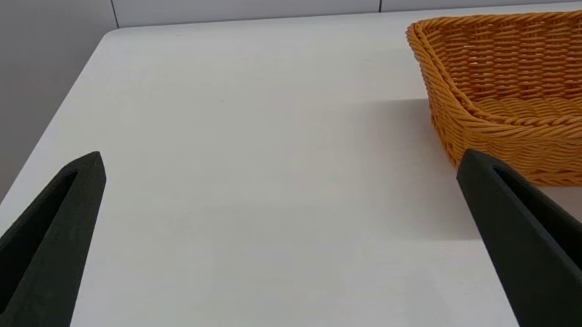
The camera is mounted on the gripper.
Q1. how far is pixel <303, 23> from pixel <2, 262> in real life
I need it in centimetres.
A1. Roughly 66.6 cm.

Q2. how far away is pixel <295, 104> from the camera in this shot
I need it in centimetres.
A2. The camera is 53.1 cm from pixel <295, 104>.

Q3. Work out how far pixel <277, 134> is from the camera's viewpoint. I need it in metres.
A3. Pixel <277, 134> sits about 0.486 m away.

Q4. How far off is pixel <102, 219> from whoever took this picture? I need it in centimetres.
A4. Somewhere near 39.3 cm.

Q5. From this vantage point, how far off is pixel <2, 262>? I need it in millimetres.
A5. Around 79 mm.

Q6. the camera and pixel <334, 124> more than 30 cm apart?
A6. Yes.

